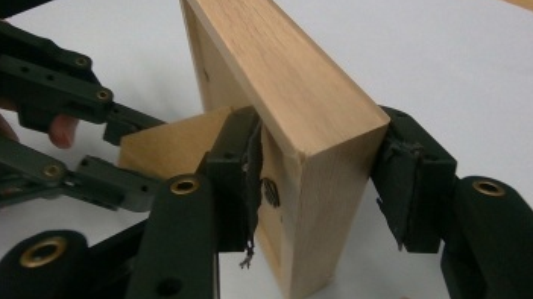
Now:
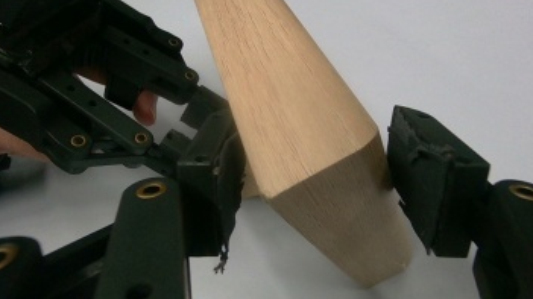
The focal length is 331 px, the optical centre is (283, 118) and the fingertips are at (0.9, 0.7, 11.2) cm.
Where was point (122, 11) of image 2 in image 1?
[14, 36]
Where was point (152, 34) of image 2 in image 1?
[55, 56]
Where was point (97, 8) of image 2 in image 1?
out of view
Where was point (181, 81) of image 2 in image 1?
[94, 101]
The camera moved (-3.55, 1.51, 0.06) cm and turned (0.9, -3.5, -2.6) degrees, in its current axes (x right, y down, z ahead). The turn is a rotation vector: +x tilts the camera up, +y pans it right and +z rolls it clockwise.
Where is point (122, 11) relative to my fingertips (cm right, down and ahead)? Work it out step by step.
Same point in image 1: (14, 36)
Lens distortion: small
Without the rotation = (14, 36) rotated by (-0.9, 3.5, 2.6) degrees = (51, 34)
Disparity in x = 51 − 122 = -71 px
Pixels from centre = 51 − 283 = -232 px
Depth = (focal length × move right − pixels from centre × move ahead) / disparity = (331 × (-3.55) − (-232) × 0.06) / (-71) = (-1175.05 − (-13.92)) / (-71) = -1161.13 / (-71) = 16.4 cm
Right of the camera = (x − centre x) × depth / focal length = (122 − 283) × 16.4 / 331 = -8.0 cm
Down from the camera = (y − centre y) × depth / focal length = (11 − 118) × 16.4 / 331 = -5.3 cm
From the fingertips = (right, down, depth) − fingertips = (-8.0, -5.3, 16.4) − (0.9, 0.7, 11.2) = (-8.9, -6.0, 5.2) cm
Would the fingertips close on that exact spot? no
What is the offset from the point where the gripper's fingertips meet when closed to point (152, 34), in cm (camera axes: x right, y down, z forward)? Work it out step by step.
Same point in image 1: (55, 56)
Lens distortion: small
Without the rotation = (55, 56) rotated by (-0.9, 3.5, 2.6) degrees = (87, 54)
Disparity in x = 87 − 152 = -65 px
Pixels from centre = 87 − 283 = -196 px
Depth = (focal length × move right − pixels from centre × move ahead) / disparity = (331 × (-3.55) − (-196) × 0.06) / (-65) = (-1175.05 − (-11.76)) / (-65) = -1163.29 / (-65) = 17.9 cm
Right of the camera = (x − centre x) × depth / focal length = (152 − 283) × 17.9 / 331 = -7.1 cm
Down from the camera = (y − centre y) × depth / focal length = (34 − 118) × 17.9 / 331 = -4.5 cm
From the fingertips = (right, down, depth) − fingertips = (-7.1, -4.5, 17.9) − (0.9, 0.7, 11.2) = (-8.0, -5.2, 6.7) cm
Would the fingertips close on that exact spot? no
